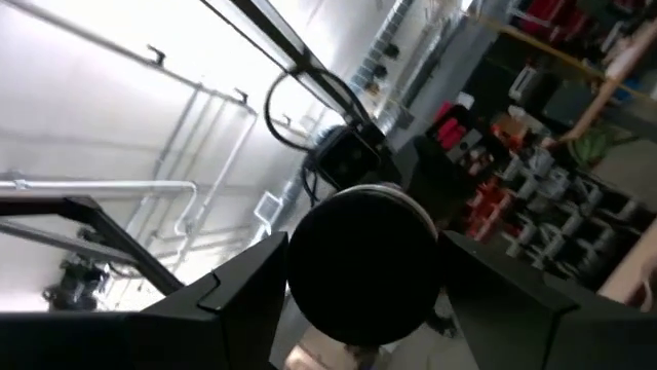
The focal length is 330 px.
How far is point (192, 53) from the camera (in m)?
2.414
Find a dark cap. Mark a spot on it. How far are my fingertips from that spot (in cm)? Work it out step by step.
Where the fingertips would meet: at (362, 244), depth ≈ 10.9 cm
Dark cap: at (365, 261), depth ≈ 9.0 cm
Forward = object depth − fingertip depth = 9.0 − 10.9 = -1.9 cm
Right of the fingertips ≈ -0.1 cm
Down from the fingertips ≈ 0.1 cm
Total distance = √(forward² + right² + down²) = √((-1.9)² + (-0.1)² + 0.1²) = 1.9 cm
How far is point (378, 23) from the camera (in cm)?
378.7
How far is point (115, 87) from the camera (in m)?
2.102
